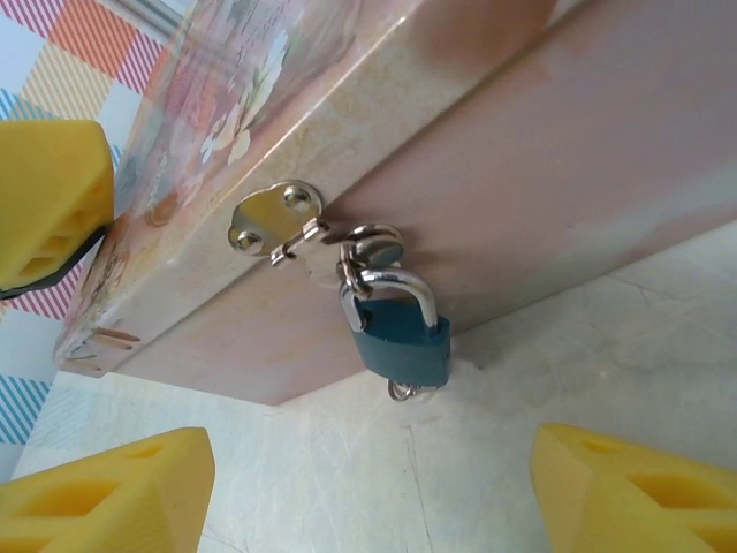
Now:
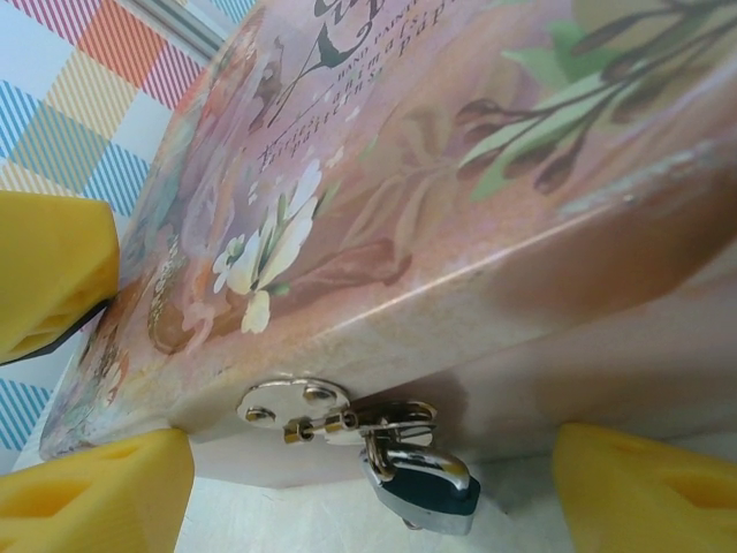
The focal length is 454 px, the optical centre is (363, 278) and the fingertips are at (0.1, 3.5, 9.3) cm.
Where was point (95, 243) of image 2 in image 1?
[90, 158]
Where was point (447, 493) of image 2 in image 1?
[420, 329]
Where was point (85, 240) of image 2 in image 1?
[81, 155]
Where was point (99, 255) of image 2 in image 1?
[94, 169]
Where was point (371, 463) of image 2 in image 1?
[350, 290]
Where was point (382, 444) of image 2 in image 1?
[357, 271]
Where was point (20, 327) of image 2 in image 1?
[24, 248]
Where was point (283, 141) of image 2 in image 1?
[255, 34]
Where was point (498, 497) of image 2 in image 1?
[472, 357]
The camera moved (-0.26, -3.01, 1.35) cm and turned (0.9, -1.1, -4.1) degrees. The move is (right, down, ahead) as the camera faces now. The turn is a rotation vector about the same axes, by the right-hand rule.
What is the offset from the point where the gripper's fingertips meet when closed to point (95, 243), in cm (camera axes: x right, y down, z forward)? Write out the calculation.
Same point in image 1: (90, 158)
Lens distortion: small
With the camera's turn undone = (90, 158) rotated by (-0.9, 1.1, 4.1) degrees = (112, 148)
Disparity in y = 148 - 243 = -95 px
Pixels from centre = 148 - 278 = -130 px
Depth = (focal length * move down - pixels from centre * move ahead) / disparity = (454 * (-3.01) - (-130) * 1.35) / (-95) = (-1366.54 - (-175.5)) / (-95) = -1191.04 / (-95) = 12.5 cm
Right of the camera = (x - centre x) * depth / focal length = (95 - 363) * 12.5 / 454 = -7.4 cm
Down from the camera = (y - centre y) * depth / focal length = (243 - 278) * 12.5 / 454 = -1.0 cm
From the fingertips = (right, down, depth) - fingertips = (-7.4, -1.0, 12.5) - (0.1, 3.5, 9.3) = (-7.5, -4.5, 3.2) cm
Between the fingers? no
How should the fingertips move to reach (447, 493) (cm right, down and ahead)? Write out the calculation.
Same point in image 1: (420, 329)
Lens distortion: small
With the camera's turn undone = (420, 329) rotated by (-0.9, 1.1, 4.1) degrees = (425, 341)
Disparity in y = 341 - 493 = -152 px
Pixels from centre = 341 - 278 = 63 px
Depth = (focal length * move down - pixels from centre * move ahead) / disparity = (454 * (-3.01) - 63 * 1.35) / (-152) = (-1366.54 - 85.05) / (-152) = -1451.59 / (-152) = 9.5 cm
Right of the camera = (x - centre x) * depth / focal length = (447 - 363) * 9.5 / 454 = 1.8 cm
Down from the camera = (y - centre y) * depth / focal length = (493 - 278) * 9.5 / 454 = 4.5 cm
From the fingertips = (right, down, depth) - fingertips = (1.8, 4.5, 9.5) - (0.1, 3.5, 9.3) = (1.7, 1.0, 0.2) cm
Between the fingers? maybe
